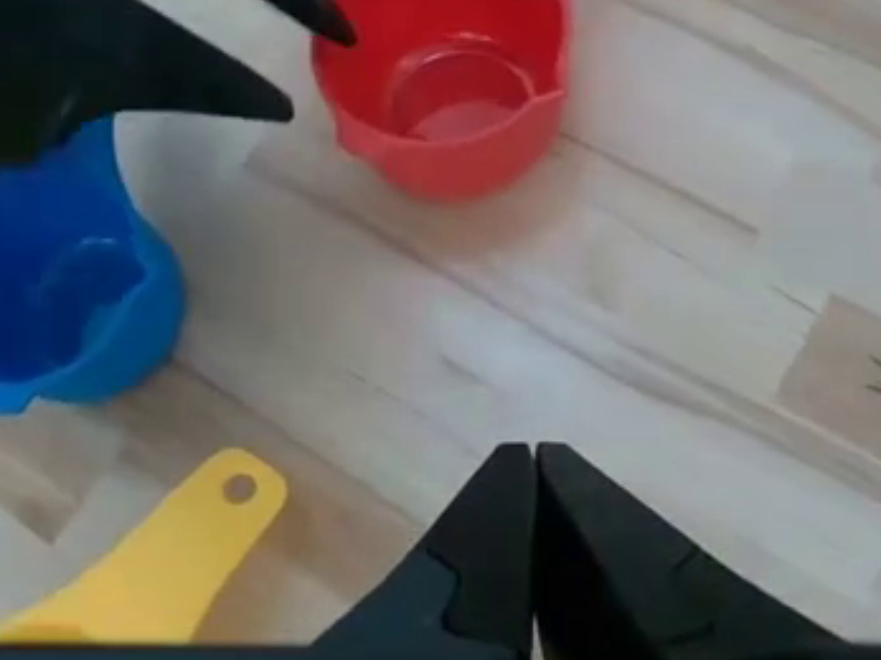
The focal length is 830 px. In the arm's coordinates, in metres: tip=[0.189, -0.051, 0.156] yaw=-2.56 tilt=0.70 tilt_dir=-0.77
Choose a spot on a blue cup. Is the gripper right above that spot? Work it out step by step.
Blue cup: pixel (49, 275)
Going straight down, the gripper lands at: (583, 559)
Error right in the picture ≈ -0.191 m
Error up in the picture ≈ 0.102 m
Picture right, in the arm's axes = (cos(yaw), sin(yaw)) = (cos(-2.56), sin(-2.56)) = (-0.836, -0.549)
Picture up, in the arm's axes = (-sin(yaw), cos(yaw)) = (0.549, -0.836)
Move = error right × picture right + error up × picture up = -0.191 × (-0.836, -0.549) + 0.102 × (0.549, -0.836) = (0.216, 0.020) m
New position = tip + move = (0.189, -0.051) + (0.216, 0.020) = (0.405, -0.031) m
Distance to move = √(0.216² + 0.020²) = 0.217 m
Lined up (within 0.02 m)? 0.217 ≥ 0.02, so no
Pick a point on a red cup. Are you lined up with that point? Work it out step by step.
Red cup: pixel (443, 90)
Going straight down, the gripper lands at: (583, 559)
Error right in the picture ≈ -0.045 m
Error up in the picture ≈ 0.171 m
Picture right, in the arm's axes = (cos(yaw), sin(yaw)) = (cos(-2.56), sin(-2.56)) = (-0.836, -0.549)
Picture up, in the arm's axes = (-sin(yaw), cos(yaw)) = (0.549, -0.836)
Move = error right × picture right + error up × picture up = -0.045 × (-0.836, -0.549) + 0.171 × (0.549, -0.836) = (0.131, -0.118) m
New position = tip + move = (0.189, -0.051) + (0.131, -0.118) = (0.320, -0.169) m
Distance to move = √(0.131² + (-0.118)²) = 0.176 m
Lined up (within 0.02 m)? 0.176 ≥ 0.02, so no
